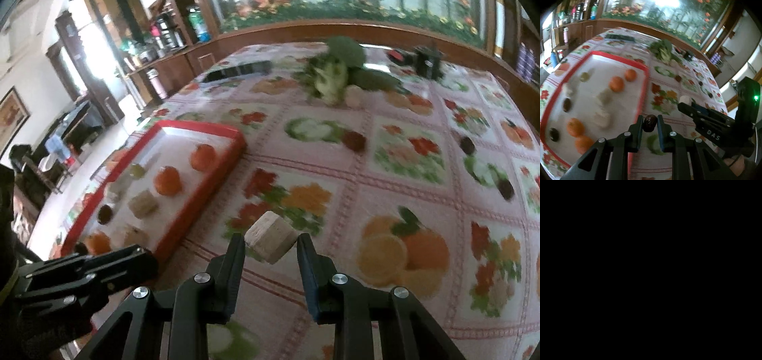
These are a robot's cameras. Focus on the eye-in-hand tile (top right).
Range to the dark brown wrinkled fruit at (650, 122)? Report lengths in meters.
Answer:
0.111 m
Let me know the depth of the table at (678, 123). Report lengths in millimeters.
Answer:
208 mm
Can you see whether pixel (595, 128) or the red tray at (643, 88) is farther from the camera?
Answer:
the red tray at (643, 88)
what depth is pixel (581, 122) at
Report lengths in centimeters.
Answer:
12.3 cm
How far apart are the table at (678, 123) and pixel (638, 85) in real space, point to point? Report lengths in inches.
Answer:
5.8 in
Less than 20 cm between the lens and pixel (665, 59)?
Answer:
nope
